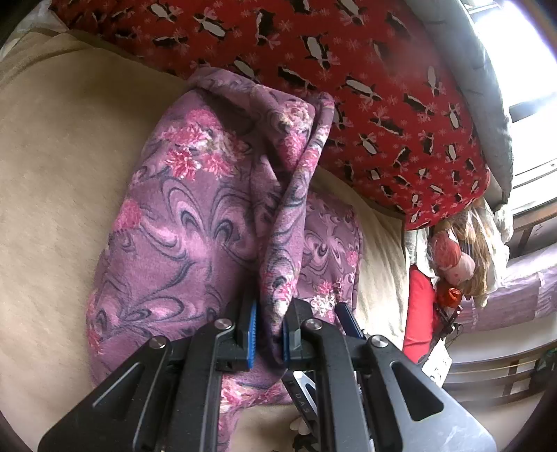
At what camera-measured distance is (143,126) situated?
173 millimetres

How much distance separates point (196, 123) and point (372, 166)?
29.7 cm

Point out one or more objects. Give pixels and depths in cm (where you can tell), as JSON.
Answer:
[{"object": "red penguin-print pillow", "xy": [365, 87], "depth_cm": 21.6}, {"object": "purple floral garment", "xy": [195, 223], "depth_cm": 11.8}, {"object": "beige blanket", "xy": [59, 181]}, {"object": "grey pillow", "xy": [487, 104]}]

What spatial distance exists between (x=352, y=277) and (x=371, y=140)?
20.8cm

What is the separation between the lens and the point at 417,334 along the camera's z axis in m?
0.530

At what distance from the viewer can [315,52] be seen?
0.643ft

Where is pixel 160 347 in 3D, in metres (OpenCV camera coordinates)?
(-0.041, 0.045, 0.063)

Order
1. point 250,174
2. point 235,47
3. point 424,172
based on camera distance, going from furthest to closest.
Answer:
point 424,172 > point 235,47 > point 250,174

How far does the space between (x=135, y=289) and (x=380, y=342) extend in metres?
0.122

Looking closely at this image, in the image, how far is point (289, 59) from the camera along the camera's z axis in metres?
0.214

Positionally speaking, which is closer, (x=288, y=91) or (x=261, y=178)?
(x=261, y=178)

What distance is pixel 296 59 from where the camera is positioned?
0.696 feet

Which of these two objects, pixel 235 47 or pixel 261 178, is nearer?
pixel 261 178

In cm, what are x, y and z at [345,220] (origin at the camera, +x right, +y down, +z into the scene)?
(10.6, -1.0, 28.9)

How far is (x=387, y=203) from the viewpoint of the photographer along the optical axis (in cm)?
38.8

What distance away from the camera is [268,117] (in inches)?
5.36

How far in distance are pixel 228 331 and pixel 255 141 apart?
0.126 metres

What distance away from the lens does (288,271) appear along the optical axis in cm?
10.5
